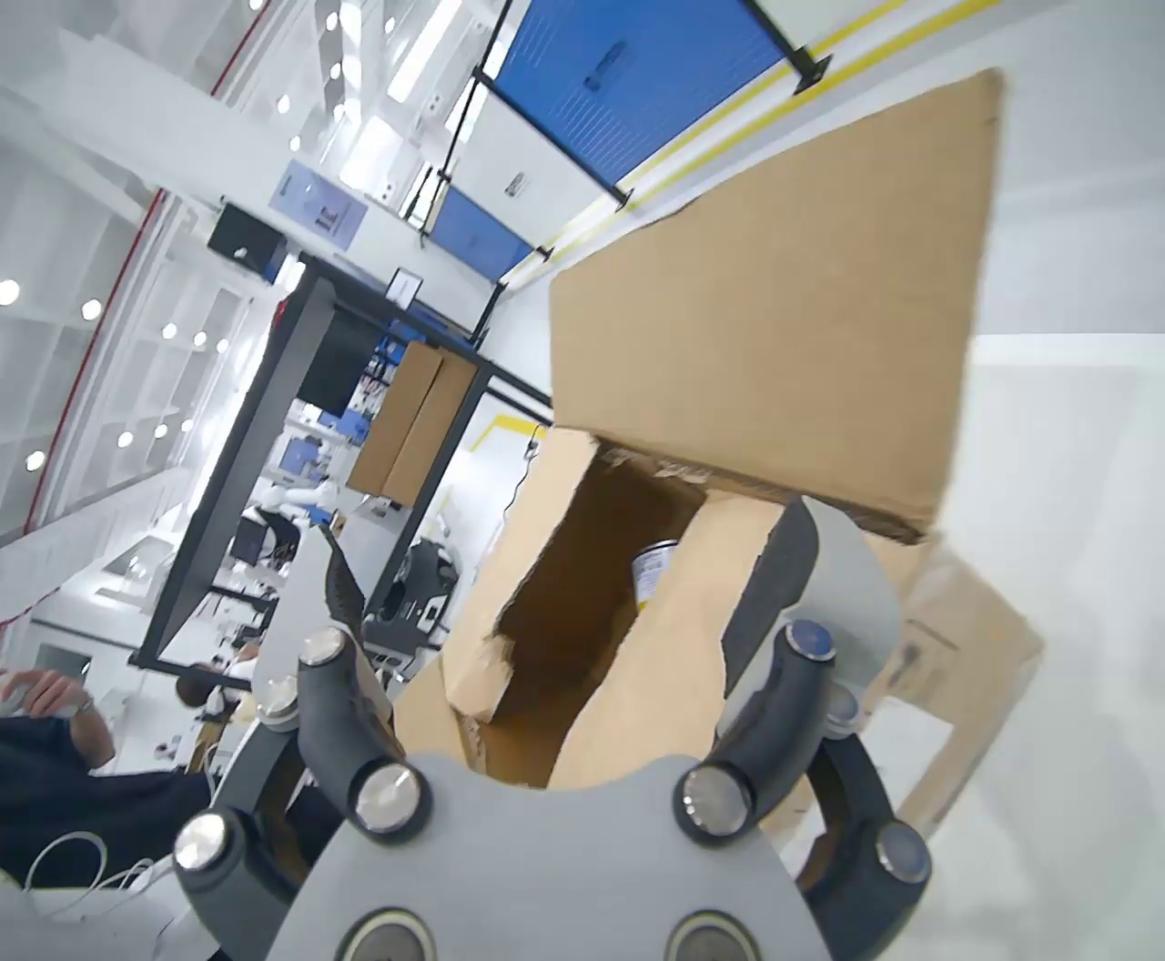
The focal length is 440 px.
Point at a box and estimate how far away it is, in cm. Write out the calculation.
Pixel: (426, 391)
Edge pixels: (378, 495), (445, 351)
Span in the image = √((445 - 378)² + (495 - 351)²) = 159 px
True span ≈ 28.4 cm
Depth = focal length × true span / span in the image = 440 × 28.4 / 159 = 78.6 cm
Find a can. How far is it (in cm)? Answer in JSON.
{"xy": [644, 561], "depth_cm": 33.1}
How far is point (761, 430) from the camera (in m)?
0.183
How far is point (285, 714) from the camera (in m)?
0.074
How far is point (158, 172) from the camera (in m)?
2.614
